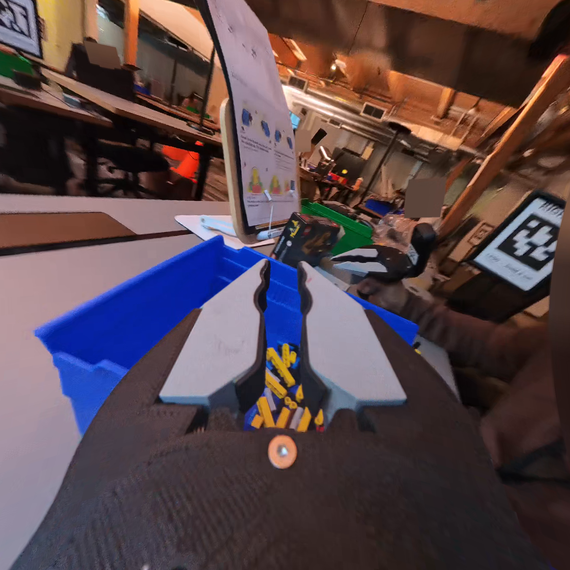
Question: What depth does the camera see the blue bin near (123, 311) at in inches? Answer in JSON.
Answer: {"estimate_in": 7}

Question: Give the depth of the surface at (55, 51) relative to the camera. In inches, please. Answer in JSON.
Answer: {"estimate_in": 167}

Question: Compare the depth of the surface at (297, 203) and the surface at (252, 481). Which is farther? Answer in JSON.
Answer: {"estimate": "surface at (297, 203)"}

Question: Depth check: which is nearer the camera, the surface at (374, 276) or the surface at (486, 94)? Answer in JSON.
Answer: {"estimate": "surface at (374, 276)"}

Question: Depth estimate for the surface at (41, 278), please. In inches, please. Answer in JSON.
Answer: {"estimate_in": 11}

